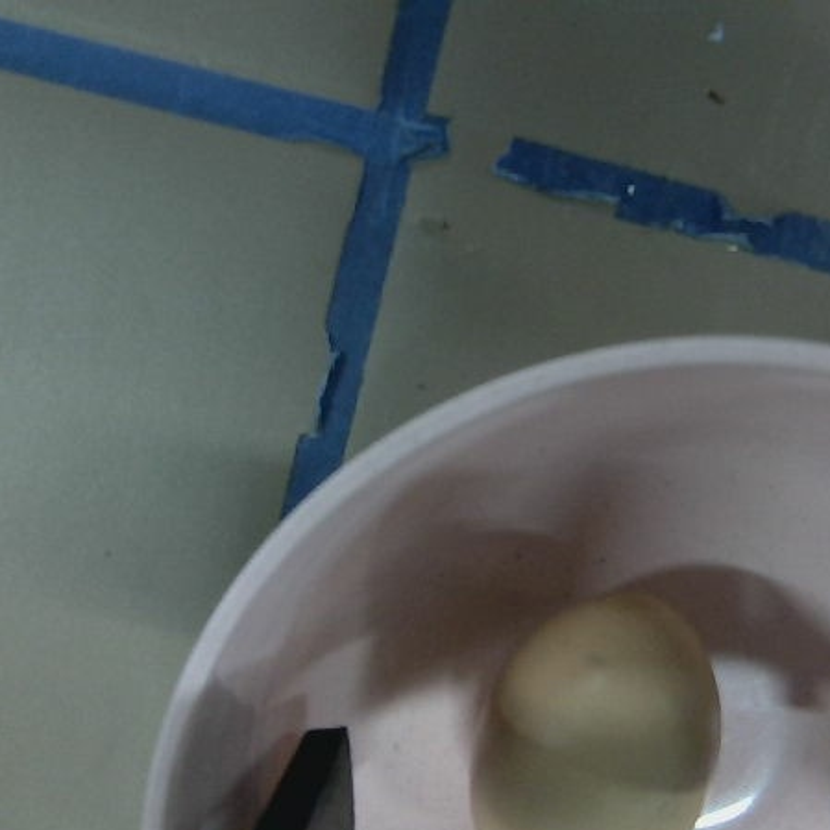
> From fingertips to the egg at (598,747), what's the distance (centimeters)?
2 cm
